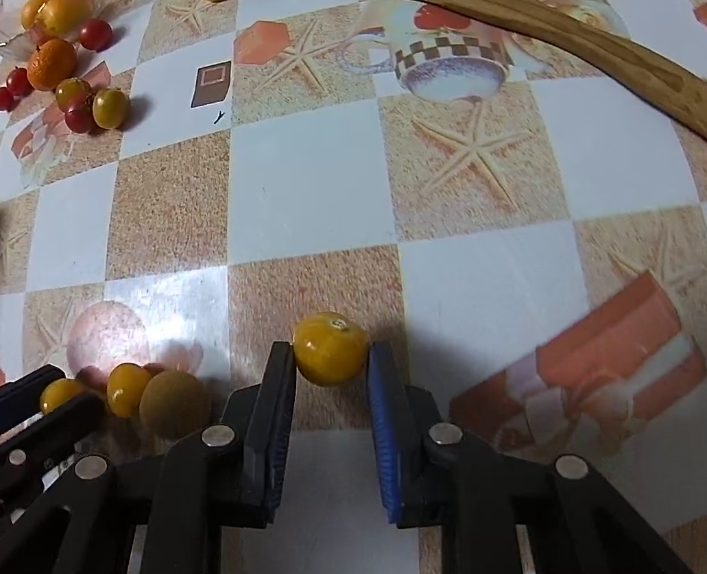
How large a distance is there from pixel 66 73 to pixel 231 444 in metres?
0.263

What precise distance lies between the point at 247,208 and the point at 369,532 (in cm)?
13.2

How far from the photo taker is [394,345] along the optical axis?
0.143 meters

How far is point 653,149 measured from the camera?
0.447 feet

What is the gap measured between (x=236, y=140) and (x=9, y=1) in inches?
11.29

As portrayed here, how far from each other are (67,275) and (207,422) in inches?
4.35

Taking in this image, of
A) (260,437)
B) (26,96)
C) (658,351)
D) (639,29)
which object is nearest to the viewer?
(260,437)

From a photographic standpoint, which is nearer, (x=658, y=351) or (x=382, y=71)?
(x=658, y=351)

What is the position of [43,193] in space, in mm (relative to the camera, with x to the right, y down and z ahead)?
(-179, -51, 192)

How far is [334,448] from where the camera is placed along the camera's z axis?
14.0 cm

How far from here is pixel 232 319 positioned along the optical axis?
0.156 m

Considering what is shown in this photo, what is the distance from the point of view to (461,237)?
14.6 centimetres

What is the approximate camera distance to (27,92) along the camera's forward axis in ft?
0.720

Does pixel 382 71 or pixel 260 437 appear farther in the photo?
pixel 382 71

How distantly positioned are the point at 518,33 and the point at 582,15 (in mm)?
42

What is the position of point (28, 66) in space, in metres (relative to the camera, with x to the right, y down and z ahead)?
(-0.214, -0.141, 0.187)

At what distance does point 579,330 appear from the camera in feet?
0.434

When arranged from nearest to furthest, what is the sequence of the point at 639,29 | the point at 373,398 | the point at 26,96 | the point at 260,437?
the point at 260,437
the point at 373,398
the point at 639,29
the point at 26,96

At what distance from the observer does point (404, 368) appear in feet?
0.464

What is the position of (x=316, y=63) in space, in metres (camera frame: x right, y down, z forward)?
(-0.016, -0.101, 0.171)

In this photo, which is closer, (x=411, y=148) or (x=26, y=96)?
(x=411, y=148)

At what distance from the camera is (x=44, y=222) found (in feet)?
0.613

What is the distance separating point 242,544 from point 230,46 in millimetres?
229
